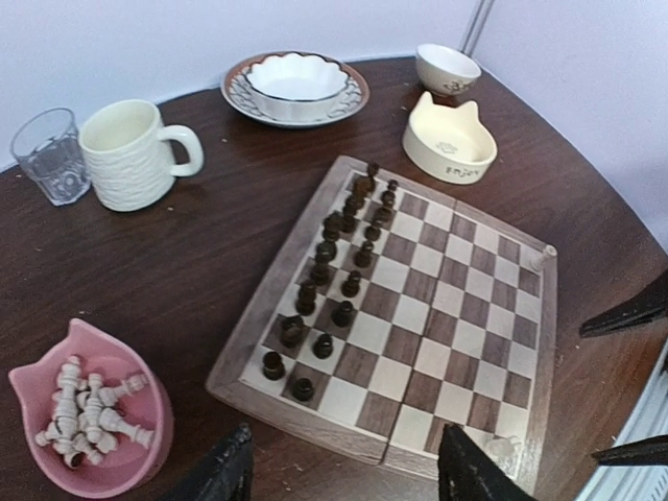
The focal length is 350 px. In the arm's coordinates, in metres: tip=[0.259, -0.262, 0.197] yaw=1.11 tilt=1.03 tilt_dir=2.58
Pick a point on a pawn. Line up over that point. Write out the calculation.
Pawn: pixel (351, 286)
Where the gripper would land: (308, 459)
Gap right in the picture ≈ 0.026 m
Gap up in the picture ≈ 0.138 m
Picture right, in the arm's axes = (cos(yaw), sin(yaw)) = (cos(1.11), sin(1.11)) = (0.445, 0.896)
Picture up, in the arm's axes = (-sin(yaw), cos(yaw)) = (-0.896, 0.445)
Move = gap right × picture right + gap up × picture up = 0.026 × (0.445, 0.896) + 0.138 × (-0.896, 0.445) = (-0.112, 0.085) m
Target = tip + move = (0.259, -0.262) + (-0.112, 0.085) = (0.147, -0.177) m
Distance to move = √((-0.112)² + 0.085²) = 0.141 m
Already lined up (within 0.02 m)? 0.141 ≥ 0.02, so no
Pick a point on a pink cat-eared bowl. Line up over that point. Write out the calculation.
Pink cat-eared bowl: pixel (128, 467)
Where the gripper would land: (308, 459)
Gap right in the picture ≈ -0.141 m
Gap up in the picture ≈ -0.026 m
Picture right, in the arm's axes = (cos(yaw), sin(yaw)) = (cos(1.11), sin(1.11)) = (0.445, 0.896)
Picture up, in the arm's axes = (-sin(yaw), cos(yaw)) = (-0.896, 0.445)
Move = gap right × picture right + gap up × picture up = -0.141 × (0.445, 0.896) + (-0.026) × (-0.896, 0.445) = (-0.039, -0.138) m
Target = tip + move = (0.259, -0.262) + (-0.039, -0.138) = (0.220, -0.400) m
Distance to move = √((-0.039)² + (-0.138)²) = 0.143 m
Already lined up (within 0.02 m)? 0.143 ≥ 0.02, so no
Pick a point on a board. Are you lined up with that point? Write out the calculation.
Board: pixel (449, 339)
Where the gripper would land: (308, 459)
Gap right in the picture ≈ 0.115 m
Gap up in the picture ≈ 0.099 m
Picture right, in the arm's axes = (cos(yaw), sin(yaw)) = (cos(1.11), sin(1.11)) = (0.445, 0.896)
Picture up, in the arm's axes = (-sin(yaw), cos(yaw)) = (-0.896, 0.445)
Move = gap right × picture right + gap up × picture up = 0.115 × (0.445, 0.896) + 0.099 × (-0.896, 0.445) = (-0.038, 0.147) m
Target = tip + move = (0.259, -0.262) + (-0.038, 0.147) = (0.221, -0.115) m
Distance to move = √((-0.038)² + 0.147²) = 0.152 m
Lined up (within 0.02 m)? 0.152 ≥ 0.02, so no
